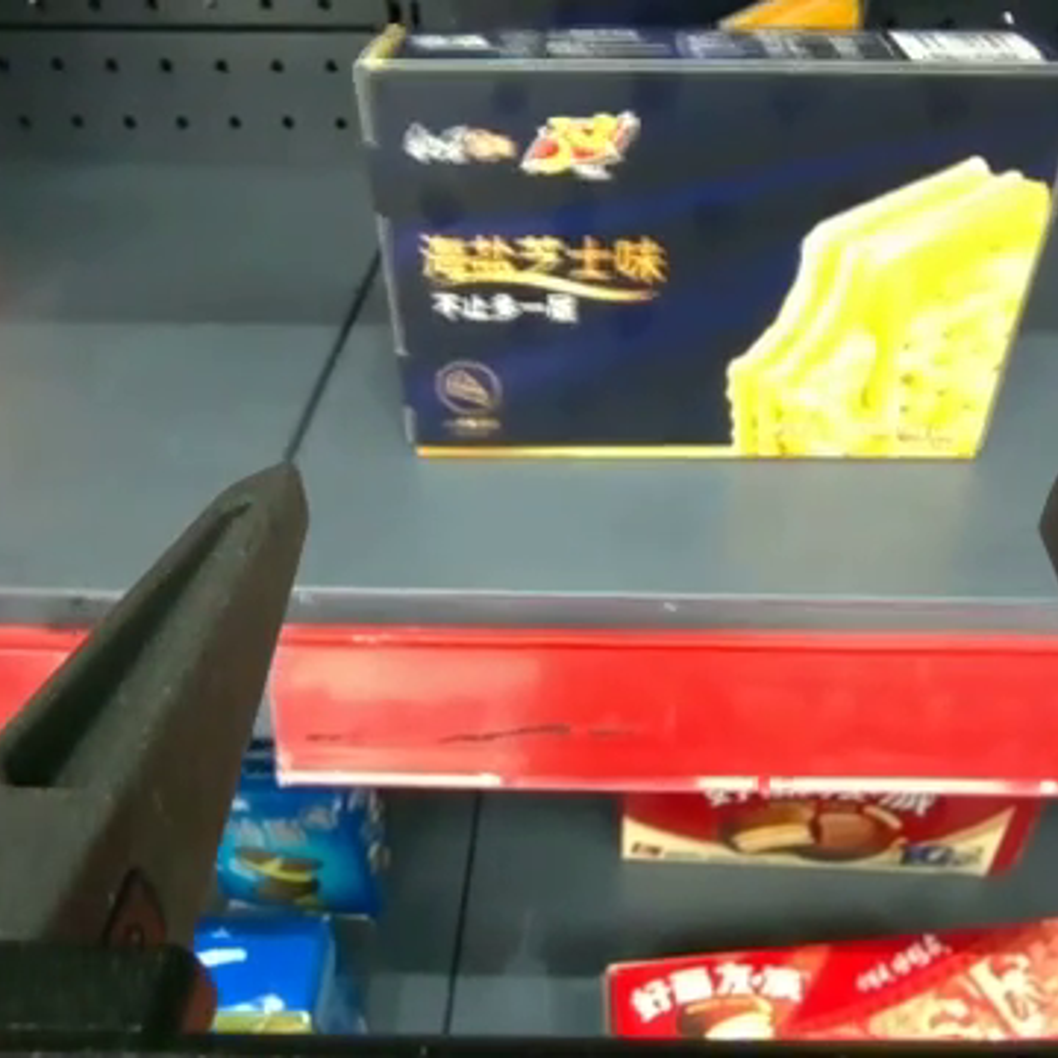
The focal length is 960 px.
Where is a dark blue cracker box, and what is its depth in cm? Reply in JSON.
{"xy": [268, 956], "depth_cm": 46.8}
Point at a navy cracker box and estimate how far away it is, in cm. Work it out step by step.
Position in the image: (712, 218)
Endpoints: (383, 243), (1041, 243)
Span in the image = 1041 - 383 = 658 px
Real span ≈ 16.6 cm
Depth = focal length * real span / span in the image = 960 * 16.6 / 658 = 24.2 cm
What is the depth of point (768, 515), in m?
0.261
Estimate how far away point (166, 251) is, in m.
0.388
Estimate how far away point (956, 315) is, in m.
0.251
